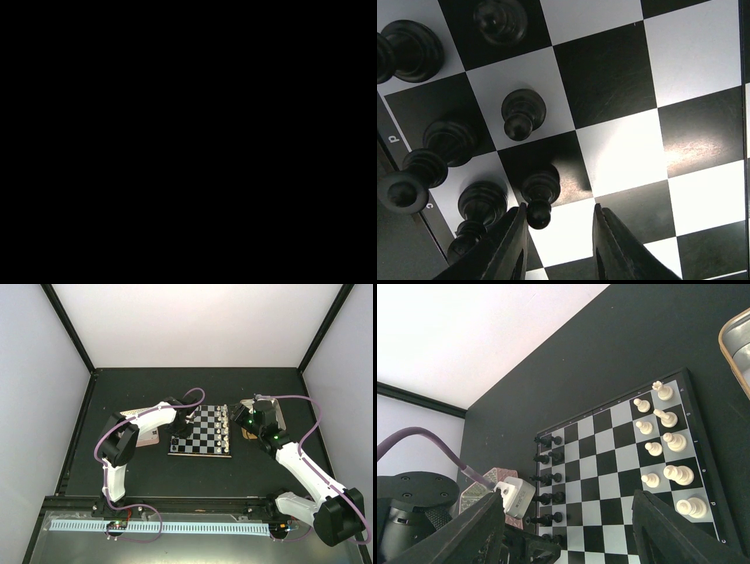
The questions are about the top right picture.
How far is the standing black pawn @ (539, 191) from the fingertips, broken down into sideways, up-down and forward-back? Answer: Left by 0.8cm, up by 0.7cm, forward by 0.7cm
